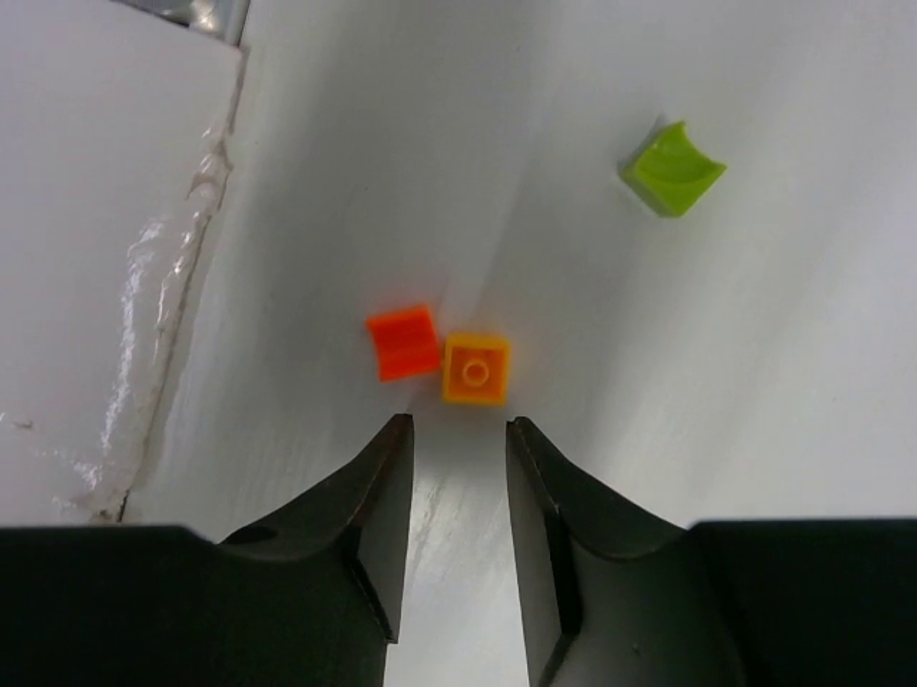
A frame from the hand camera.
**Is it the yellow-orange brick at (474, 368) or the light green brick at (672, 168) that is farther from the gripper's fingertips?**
the light green brick

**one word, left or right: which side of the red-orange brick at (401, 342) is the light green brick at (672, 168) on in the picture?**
right

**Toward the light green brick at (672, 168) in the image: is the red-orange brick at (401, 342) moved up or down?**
up

